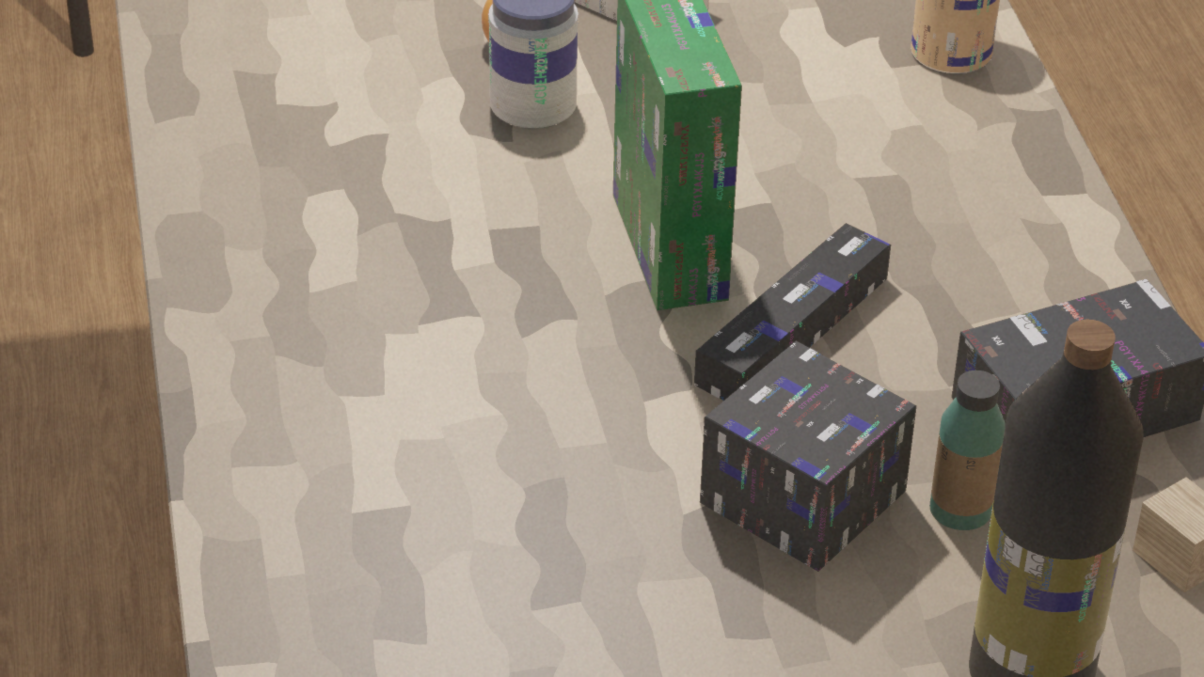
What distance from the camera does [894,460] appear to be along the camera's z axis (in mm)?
1999

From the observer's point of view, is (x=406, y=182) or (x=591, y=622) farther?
(x=406, y=182)

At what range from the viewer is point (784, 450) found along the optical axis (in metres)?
1.948

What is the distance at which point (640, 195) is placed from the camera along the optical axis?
2198 mm

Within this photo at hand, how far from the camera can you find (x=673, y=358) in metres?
2.154

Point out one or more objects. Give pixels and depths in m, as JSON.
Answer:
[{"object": "bottle", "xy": [1058, 516], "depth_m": 1.753}]

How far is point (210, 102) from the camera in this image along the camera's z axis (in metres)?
2.401

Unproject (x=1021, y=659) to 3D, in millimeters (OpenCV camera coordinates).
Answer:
(284, 218, 1846)

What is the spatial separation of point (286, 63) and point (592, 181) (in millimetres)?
321

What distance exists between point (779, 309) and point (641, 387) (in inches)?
4.93

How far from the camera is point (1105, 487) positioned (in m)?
1.738

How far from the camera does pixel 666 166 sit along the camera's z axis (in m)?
2.102

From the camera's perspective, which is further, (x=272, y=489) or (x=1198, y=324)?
(x=1198, y=324)

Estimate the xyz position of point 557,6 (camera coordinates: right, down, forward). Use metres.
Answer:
(-0.038, -0.282, 2.312)

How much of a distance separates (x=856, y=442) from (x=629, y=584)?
19.3cm

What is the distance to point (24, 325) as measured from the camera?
3.247 meters

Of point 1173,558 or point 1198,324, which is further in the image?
point 1198,324

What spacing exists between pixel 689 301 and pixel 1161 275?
131.2 cm
